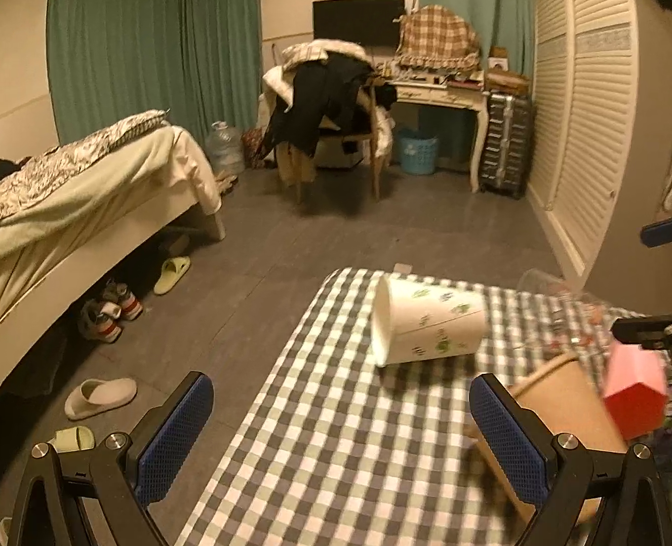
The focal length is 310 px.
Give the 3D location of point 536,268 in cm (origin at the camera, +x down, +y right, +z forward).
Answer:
(-3.2, 92.5, 123.3)

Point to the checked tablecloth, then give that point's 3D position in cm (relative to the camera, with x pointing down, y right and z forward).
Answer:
[332,472], at (13.0, -0.2, 17.5)

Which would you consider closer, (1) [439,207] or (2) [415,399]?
(2) [415,399]

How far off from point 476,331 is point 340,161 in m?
2.141

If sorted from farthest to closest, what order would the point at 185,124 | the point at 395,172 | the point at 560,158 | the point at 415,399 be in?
the point at 185,124 > the point at 395,172 > the point at 560,158 > the point at 415,399

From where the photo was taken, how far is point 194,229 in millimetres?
1542

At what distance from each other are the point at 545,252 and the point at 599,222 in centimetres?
45.6

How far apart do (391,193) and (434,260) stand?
0.772 m

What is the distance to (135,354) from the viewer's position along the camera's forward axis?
895 millimetres

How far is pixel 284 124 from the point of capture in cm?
145.7

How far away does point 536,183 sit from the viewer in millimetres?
1703

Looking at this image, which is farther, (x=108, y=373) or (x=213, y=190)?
(x=213, y=190)

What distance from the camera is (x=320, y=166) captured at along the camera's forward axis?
2275mm

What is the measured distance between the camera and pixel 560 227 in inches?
51.91

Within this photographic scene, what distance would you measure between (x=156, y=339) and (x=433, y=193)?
5.828 feet

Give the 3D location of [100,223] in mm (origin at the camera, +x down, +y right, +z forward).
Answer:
(-175, -788, 815)

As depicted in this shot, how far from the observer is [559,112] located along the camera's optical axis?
4.128 feet

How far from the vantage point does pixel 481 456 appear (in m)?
0.172
